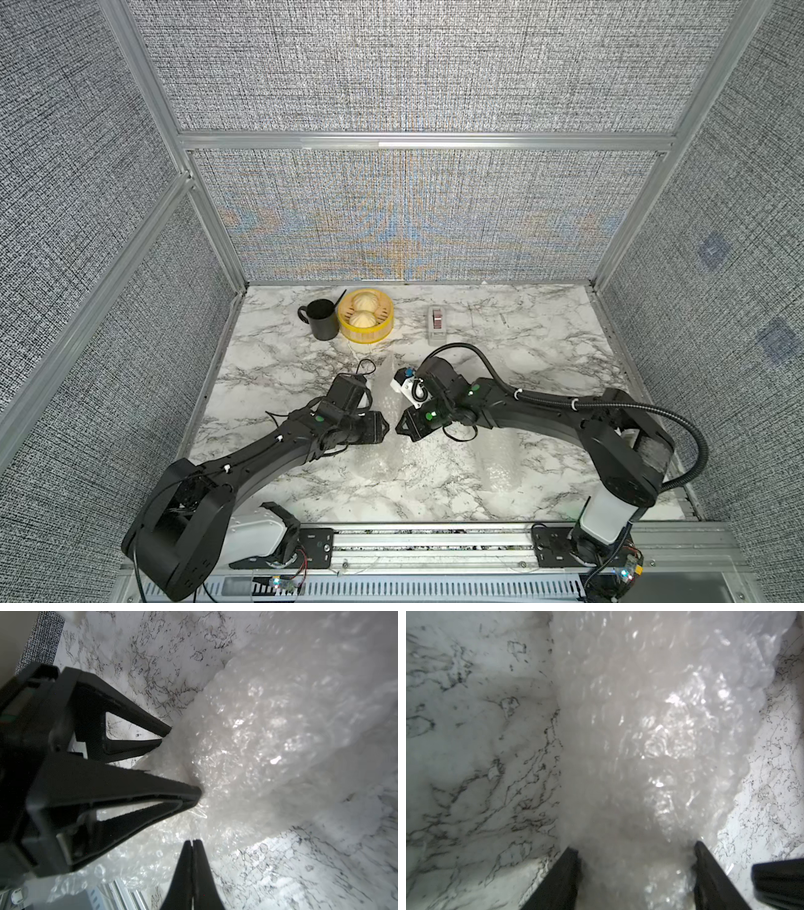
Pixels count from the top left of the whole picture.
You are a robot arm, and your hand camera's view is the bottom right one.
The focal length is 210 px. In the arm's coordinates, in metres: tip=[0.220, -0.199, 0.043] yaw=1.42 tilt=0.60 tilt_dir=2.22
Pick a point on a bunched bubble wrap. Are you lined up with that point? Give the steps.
Bunched bubble wrap: pixel (648, 707)
Where the gripper would land if it went straight down: (605, 820)
Gap right in the image ≈ -0.006 m (as if seen from straight overhead; perspective puts the point's pixel right of the landing spot)
Gap up in the image ≈ 0.061 m
Image right, in the arm's axes = (cos(yaw), sin(yaw)) = (cos(1.42), sin(1.42)) = (0.150, 0.989)
Image up, in the arm's axes = (-sin(yaw), cos(yaw)) = (-0.989, 0.150)
Move = gap right × image right + gap up × image up = -0.006 × (0.150, 0.989) + 0.061 × (-0.989, 0.150) = (-0.061, 0.003) m
Goal = tip + move = (0.220, -0.199) + (-0.061, 0.003) = (0.159, -0.196) m
Length of the move = √((-0.061)² + 0.003²) = 0.061 m
Lined up (within 0.02 m)? 0.061 ≥ 0.02, so no
